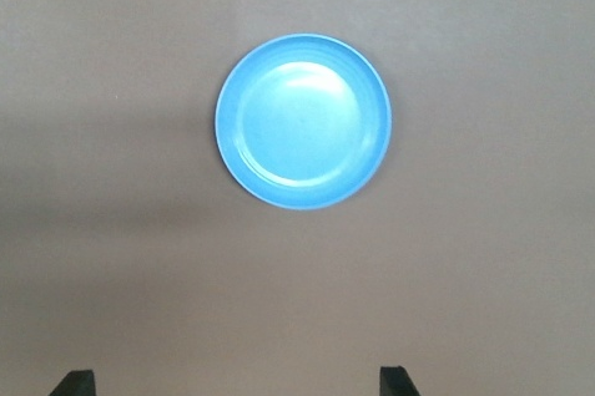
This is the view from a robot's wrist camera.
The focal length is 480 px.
How wide should I open the fingers to get around the plate? (Unit: centimetres) Just the number.
Answer: 20.2
Depth reading at the plate? (Unit: centimetres) Just the number.
Answer: 55.6
